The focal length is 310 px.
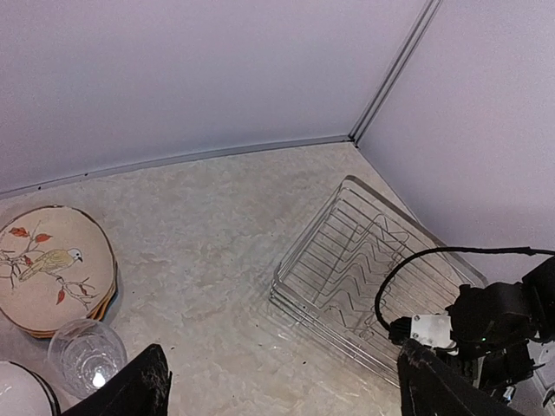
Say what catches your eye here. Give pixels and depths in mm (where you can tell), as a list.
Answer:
- bowl [19, 394]
- clear glass [85, 357]
- dish rack [340, 251]: 614 mm

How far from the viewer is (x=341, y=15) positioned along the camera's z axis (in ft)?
1.84

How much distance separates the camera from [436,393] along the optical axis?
6.6 centimetres

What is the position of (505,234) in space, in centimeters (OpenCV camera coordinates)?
(57.8, 6.6, 63.2)

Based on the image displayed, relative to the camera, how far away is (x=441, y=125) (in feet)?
2.39

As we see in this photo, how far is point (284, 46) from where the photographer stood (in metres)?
0.57

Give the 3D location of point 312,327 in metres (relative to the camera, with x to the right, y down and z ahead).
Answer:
(0.057, 0.198, 0.485)

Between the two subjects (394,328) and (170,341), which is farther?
(170,341)

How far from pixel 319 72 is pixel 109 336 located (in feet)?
2.21

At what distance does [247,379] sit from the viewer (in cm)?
39.7

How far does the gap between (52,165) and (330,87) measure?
2.199 feet

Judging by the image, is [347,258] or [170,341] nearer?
[170,341]

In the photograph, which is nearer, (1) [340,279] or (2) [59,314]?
(2) [59,314]

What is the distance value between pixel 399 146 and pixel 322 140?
23.5 centimetres

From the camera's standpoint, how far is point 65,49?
0.34 metres

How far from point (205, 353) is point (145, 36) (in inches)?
19.61

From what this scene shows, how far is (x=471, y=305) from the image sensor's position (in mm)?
258

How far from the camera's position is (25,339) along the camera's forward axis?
306 millimetres
